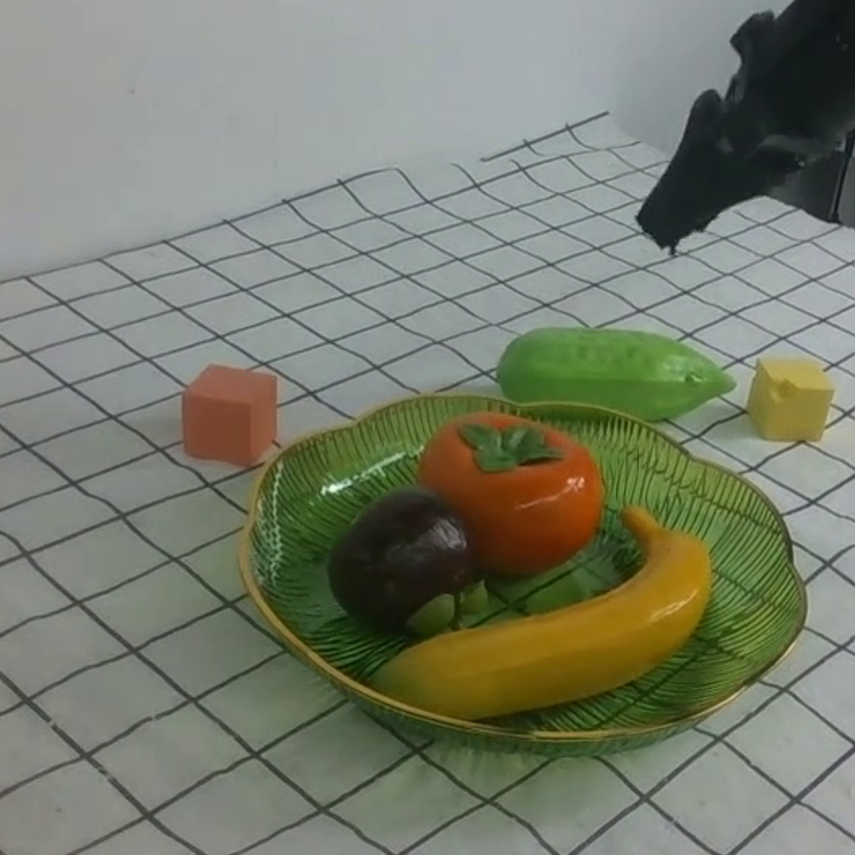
- distance from camera to the plate at (x=347, y=464): 70.7 cm
- the orange cube width, estimated: 4.5 cm
